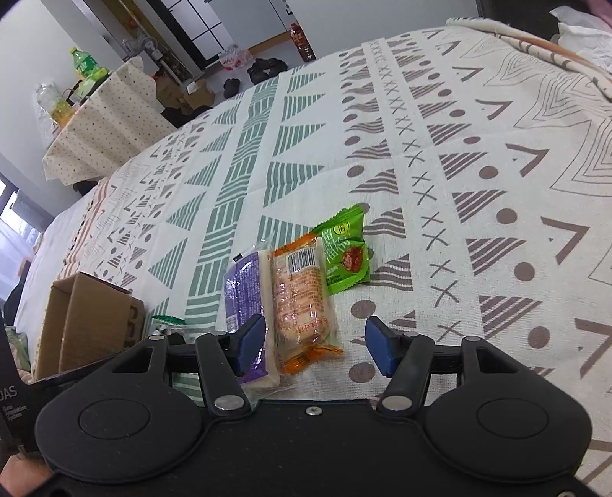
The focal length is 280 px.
Which one's further back, the point at <286, 151> or the orange packet at pixel <301, 298>? -> Looking at the point at <286, 151> and the orange packet at pixel <301, 298>, the one further back is the point at <286, 151>.
Please report the distance between the lens and the small green packet at pixel <344, 252>. No need to be exact. -> The depth at the small green packet at pixel <344, 252> is 20 centimeters.
Depth of the box at pixel <88, 321> from the viewer? No need to be exact. -> The depth at the box at pixel <88, 321> is 21 centimeters.
Tell me the depth offset from the point at <212, 349> to the purple packet at pixel <244, 290>. No need to be exact. -> The purple packet at pixel <244, 290> sits deeper in the scene than the point at <212, 349>, by 13 centimeters.
what is distance of the point at <461, 192> to the camera
No need to be exact. -> From where the picture was taken, the point at <461, 192> is about 21 centimeters away.
Compute the norm of the vector from the small green packet at pixel <344, 252> to the purple packet at pixel <244, 290>. No need to be exact. -> From the small green packet at pixel <344, 252> to the purple packet at pixel <244, 290> it is 8 centimeters.
From the camera's viewpoint, is the point at <489, 185> closer in than the point at <144, 81>? -> yep
Please report the distance between the lens and the point at <465, 274>. No need to be exact. -> The range from the camera to the point at <465, 274> is 17 centimeters.
